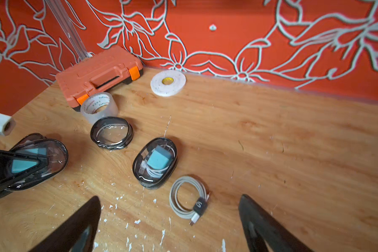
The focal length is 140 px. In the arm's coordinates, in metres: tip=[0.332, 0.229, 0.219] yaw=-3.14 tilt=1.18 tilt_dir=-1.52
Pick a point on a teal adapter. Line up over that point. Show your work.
Teal adapter: pixel (37, 151)
Going straight down, the gripper lands at: (184, 234)
Offset right in the image ≈ -0.268 m
Offset up in the image ≈ 0.110 m
Image right, in the arm's axes = (cos(yaw), sin(yaw)) = (cos(-3.14), sin(-3.14)) = (-1.000, -0.002)
Image up, in the arm's axes = (-sin(yaw), cos(yaw)) = (0.002, -1.000)
Move = offset right · image right + offset up · image up = -0.268 · (-1.000, -0.002) + 0.110 · (0.002, -1.000) = (0.268, -0.109) m
New position = tip + move = (0.332, 0.229) + (0.268, -0.109) = (0.600, 0.120) m
Distance to move = √(0.268² + (-0.109)²) = 0.289 m
Already lined up (within 0.02 m)? 0.289 ≥ 0.02, so no
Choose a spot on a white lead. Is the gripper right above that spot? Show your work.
White lead: pixel (154, 173)
Going straight down, the gripper lands at: (184, 234)
Offset right in the image ≈ -0.056 m
Offset up in the image ≈ 0.090 m
Image right, in the arm's axes = (cos(yaw), sin(yaw)) = (cos(-3.14), sin(-3.14)) = (-1.000, -0.002)
Image up, in the arm's axes = (-sin(yaw), cos(yaw)) = (0.002, -1.000)
Move = offset right · image right + offset up · image up = -0.056 · (-1.000, -0.002) + 0.090 · (0.002, -1.000) = (0.056, -0.090) m
New position = tip + move = (0.332, 0.229) + (0.056, -0.090) = (0.388, 0.139) m
Distance to move = √(0.056² + (-0.090)²) = 0.106 m
Lined up (within 0.02 m)? 0.106 ≥ 0.02, so no
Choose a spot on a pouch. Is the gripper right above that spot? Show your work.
Pouch: pixel (58, 155)
Going straight down, the gripper lands at: (184, 234)
Offset right in the image ≈ -0.248 m
Offset up in the image ≈ 0.114 m
Image right, in the arm's axes = (cos(yaw), sin(yaw)) = (cos(-3.14), sin(-3.14)) = (-1.000, -0.002)
Image up, in the arm's axes = (-sin(yaw), cos(yaw)) = (0.002, -1.000)
Move = offset right · image right + offset up · image up = -0.248 · (-1.000, -0.002) + 0.114 · (0.002, -1.000) = (0.248, -0.114) m
New position = tip + move = (0.332, 0.229) + (0.248, -0.114) = (0.580, 0.115) m
Distance to move = √(0.248² + (-0.114)²) = 0.273 m
Lined up (within 0.02 m)? 0.273 ≥ 0.02, so no
